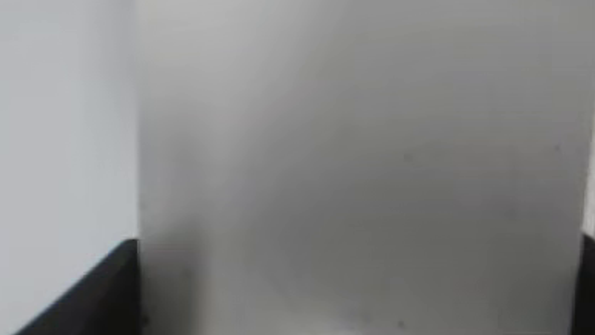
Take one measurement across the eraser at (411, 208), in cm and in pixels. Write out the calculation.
Actual size: about 6.0 cm
Endpoints: (141, 208), (581, 208)
Size in pixels = 581 - 141 = 440 px
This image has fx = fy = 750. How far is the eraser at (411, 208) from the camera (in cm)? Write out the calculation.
Depth = focal length * actual size / size in pixels = 750 * 6.0 / 440 = 10.2 cm
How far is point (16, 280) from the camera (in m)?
0.186
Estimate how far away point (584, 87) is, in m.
0.101
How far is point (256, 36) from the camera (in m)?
0.097
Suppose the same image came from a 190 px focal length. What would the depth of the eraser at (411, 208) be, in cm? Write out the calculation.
Depth = focal length * actual size / size in pixels = 190 * 6.0 / 440 = 2.6 cm
